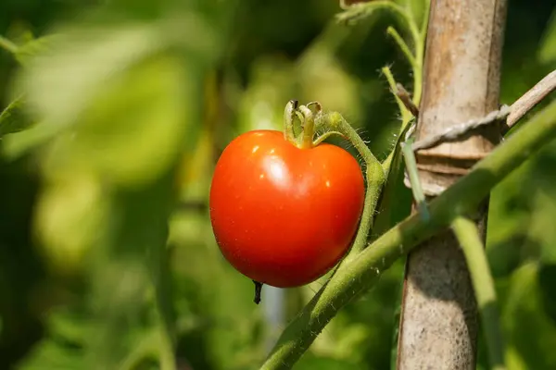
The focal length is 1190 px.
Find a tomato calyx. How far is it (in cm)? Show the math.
Location: (306, 124)
Edges: (291, 100), (316, 145)
Apparent span = sqrt((316 - 291)^2 + (145 - 100)^2) = 51 px
True span ≈ 2.0 cm
Depth = focal length * true span / apparent span = 1190 * 2.0 / 51 = 46.7 cm
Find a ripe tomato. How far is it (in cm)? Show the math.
Location: (284, 208)
Edges: (215, 175), (352, 238)
Apparent span = sqrt((352 - 215)^2 + (238 - 175)^2) = 151 px
True span ≈ 5.7 cm
Depth = focal length * true span / apparent span = 1190 * 5.7 / 151 = 44.9 cm
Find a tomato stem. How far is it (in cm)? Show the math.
Location: (370, 173)
Edges: (336, 112), (364, 247)
Apparent span = sqrt((364 - 336)^2 + (247 - 112)^2) = 138 px
True span ≈ 5.4 cm
Depth = focal length * true span / apparent span = 1190 * 5.4 / 138 = 46.6 cm
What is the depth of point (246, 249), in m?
0.455
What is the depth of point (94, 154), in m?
0.253
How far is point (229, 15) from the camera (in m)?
0.267
